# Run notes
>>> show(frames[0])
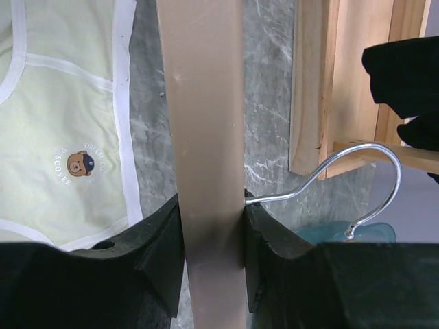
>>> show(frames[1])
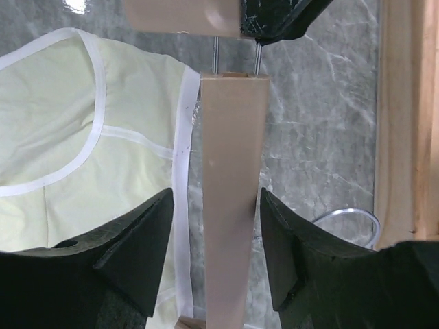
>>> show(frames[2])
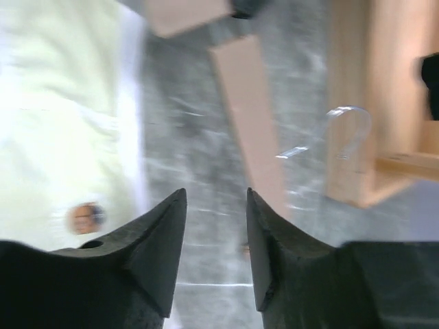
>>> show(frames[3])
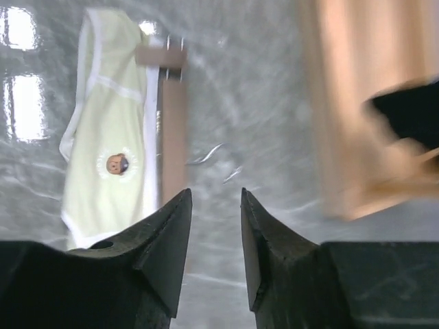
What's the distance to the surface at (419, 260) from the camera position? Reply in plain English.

The camera is separated from the surface at (419, 260) by 1.3in.

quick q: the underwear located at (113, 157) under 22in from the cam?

Yes.

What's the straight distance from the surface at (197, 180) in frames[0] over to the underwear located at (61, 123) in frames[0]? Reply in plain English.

The distance from the surface at (197, 180) in frames[0] to the underwear located at (61, 123) in frames[0] is 6.6in.

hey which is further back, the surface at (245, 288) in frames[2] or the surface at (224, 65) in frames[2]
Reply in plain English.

Ranking the surface at (245, 288) in frames[2] and the surface at (224, 65) in frames[2] by depth, the farther comes out as the surface at (245, 288) in frames[2].

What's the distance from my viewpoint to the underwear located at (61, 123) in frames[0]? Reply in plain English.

The distance from the camera to the underwear located at (61, 123) in frames[0] is 8.5in.

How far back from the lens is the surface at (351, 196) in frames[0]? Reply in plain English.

Relative to the camera, the surface at (351, 196) in frames[0] sits at a depth of 20.2in.

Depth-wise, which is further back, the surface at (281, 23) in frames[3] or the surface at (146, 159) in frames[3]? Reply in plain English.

Of the surface at (281, 23) in frames[3] and the surface at (146, 159) in frames[3], the one sitting further away is the surface at (281, 23) in frames[3].

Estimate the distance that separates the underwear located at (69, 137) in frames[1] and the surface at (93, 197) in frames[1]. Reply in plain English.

From the underwear located at (69, 137) in frames[1] to the surface at (93, 197) in frames[1] it is 2.1in.

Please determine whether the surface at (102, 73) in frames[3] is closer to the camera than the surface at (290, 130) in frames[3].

Yes.

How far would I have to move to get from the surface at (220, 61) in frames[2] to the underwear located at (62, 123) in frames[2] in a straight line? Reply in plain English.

Going straight from the surface at (220, 61) in frames[2] to the underwear located at (62, 123) in frames[2] covers 4.2in.

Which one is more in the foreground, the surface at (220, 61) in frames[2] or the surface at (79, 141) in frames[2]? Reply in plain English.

For the surface at (220, 61) in frames[2] versus the surface at (79, 141) in frames[2], closer to the camera is the surface at (220, 61) in frames[2].

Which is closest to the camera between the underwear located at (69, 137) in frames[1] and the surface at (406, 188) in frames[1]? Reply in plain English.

Of the surface at (406, 188) in frames[1] and the underwear located at (69, 137) in frames[1], the one nearer the lens is the underwear located at (69, 137) in frames[1].

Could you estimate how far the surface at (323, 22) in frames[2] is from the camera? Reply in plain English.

Looking through the camera, the surface at (323, 22) in frames[2] is about 11.0in away.

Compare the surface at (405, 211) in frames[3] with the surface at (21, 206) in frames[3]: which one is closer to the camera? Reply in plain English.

From the camera's viewpoint, the closer of the surface at (405, 211) in frames[3] and the surface at (21, 206) in frames[3] is the surface at (21, 206) in frames[3].

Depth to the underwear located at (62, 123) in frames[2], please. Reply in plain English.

The distance between the lens and the underwear located at (62, 123) in frames[2] is 6.7in.

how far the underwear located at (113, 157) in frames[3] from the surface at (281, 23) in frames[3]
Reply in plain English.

The surface at (281, 23) in frames[3] lies at a distance from the underwear located at (113, 157) in frames[3] of about 11.5in.

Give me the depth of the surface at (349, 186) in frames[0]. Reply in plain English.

From where the picture was taken, the surface at (349, 186) in frames[0] is about 19.7in away.

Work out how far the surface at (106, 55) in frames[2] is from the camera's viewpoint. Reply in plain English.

Measured from the camera, the surface at (106, 55) in frames[2] is 6.8in away.

